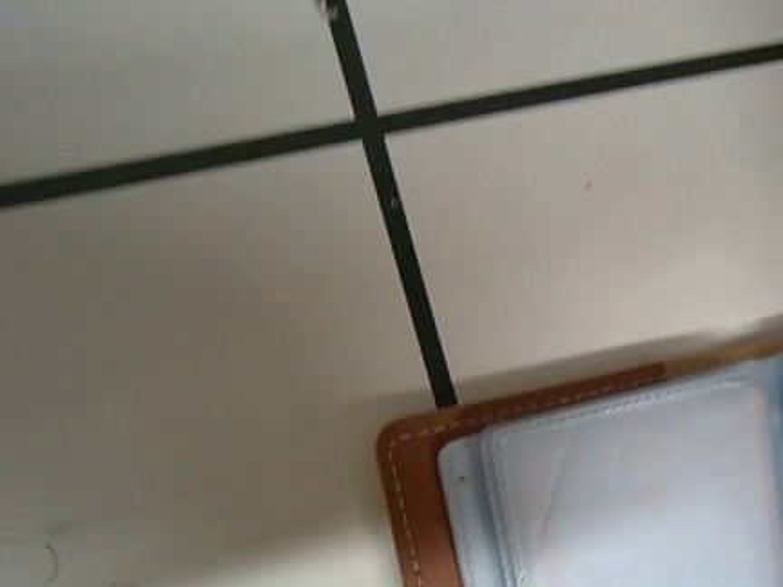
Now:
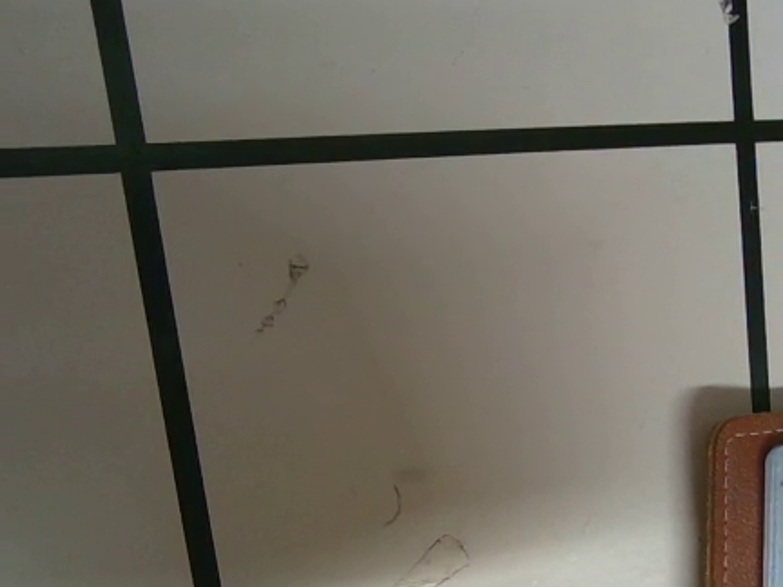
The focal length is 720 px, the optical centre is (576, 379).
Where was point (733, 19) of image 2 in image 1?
[331, 15]
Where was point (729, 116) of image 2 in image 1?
[349, 114]
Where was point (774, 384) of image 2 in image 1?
[458, 379]
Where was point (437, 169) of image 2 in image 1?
[23, 220]
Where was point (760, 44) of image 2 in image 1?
[368, 35]
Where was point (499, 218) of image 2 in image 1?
[106, 259]
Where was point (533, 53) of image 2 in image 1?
[108, 85]
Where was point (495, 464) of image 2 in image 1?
[156, 505]
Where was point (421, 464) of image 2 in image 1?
[72, 518]
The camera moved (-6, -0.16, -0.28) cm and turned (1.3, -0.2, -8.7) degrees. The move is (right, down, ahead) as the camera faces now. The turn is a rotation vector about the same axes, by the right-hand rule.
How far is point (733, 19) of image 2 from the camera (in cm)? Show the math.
Same point in image 1: (331, 15)
Lens distortion: small
With the camera's turn undone = (331, 15) rotated by (-1.3, 0.2, 8.7) degrees = (393, 4)
Parallax in x = 393 − 733 = -340 px
Pixels from centre = 393 − 576 = -183 px
Depth = (focal length × move right − pixels from centre × move ahead) / parallax = (720 × (-6) − (-183) × (-0.28)) / (-340) = (-4320 − 51.24) / (-340) = -4371.24 / (-340) = 12.9 cm
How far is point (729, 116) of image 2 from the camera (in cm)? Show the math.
Same point in image 1: (349, 114)
Lens distortion: small
With the camera's turn undone = (349, 114) rotated by (-1.3, 0.2, 8.7) degrees = (395, 102)
Parallax in x = 395 − 729 = -334 px
Pixels from centre = 395 − 576 = -181 px
Depth = (focal length × move right − pixels from centre × move ahead) / parallax = (720 × (-6) − (-181) × (-0.28)) / (-334) = (-4320 − 50.68) / (-334) = -4370.68 / (-334) = 13.1 cm
